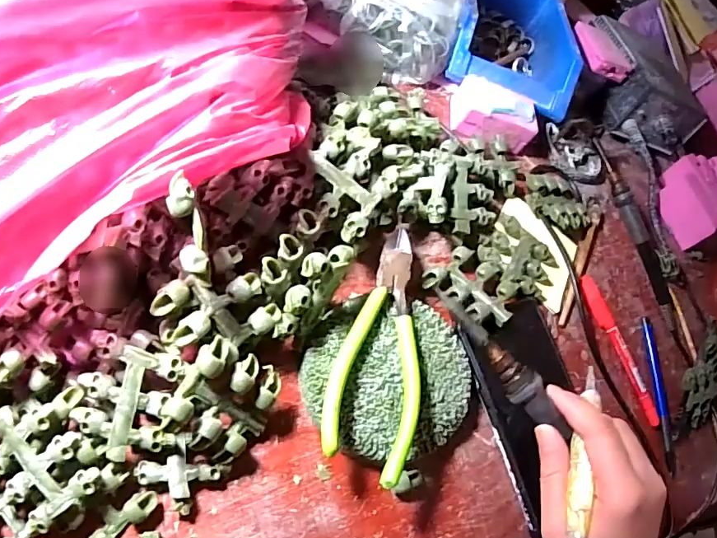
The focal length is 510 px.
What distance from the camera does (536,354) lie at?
0.346 m

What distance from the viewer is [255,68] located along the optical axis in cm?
24.9

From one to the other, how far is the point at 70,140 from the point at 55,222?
0.165ft

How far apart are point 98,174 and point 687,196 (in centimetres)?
52.7

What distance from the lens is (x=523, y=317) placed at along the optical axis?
0.360 m

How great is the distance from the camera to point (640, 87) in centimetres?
45.0

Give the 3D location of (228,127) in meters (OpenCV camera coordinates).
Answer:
(-0.061, -0.070, 0.233)

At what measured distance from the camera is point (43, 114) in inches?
7.99

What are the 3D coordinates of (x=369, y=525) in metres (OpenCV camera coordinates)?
(0.007, 0.150, 0.271)

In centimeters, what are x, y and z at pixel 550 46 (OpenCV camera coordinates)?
(19.7, -24.0, 46.8)

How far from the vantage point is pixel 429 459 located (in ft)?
0.967

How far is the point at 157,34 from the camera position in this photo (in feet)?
0.803

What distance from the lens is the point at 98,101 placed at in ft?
0.713

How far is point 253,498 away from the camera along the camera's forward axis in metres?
0.261
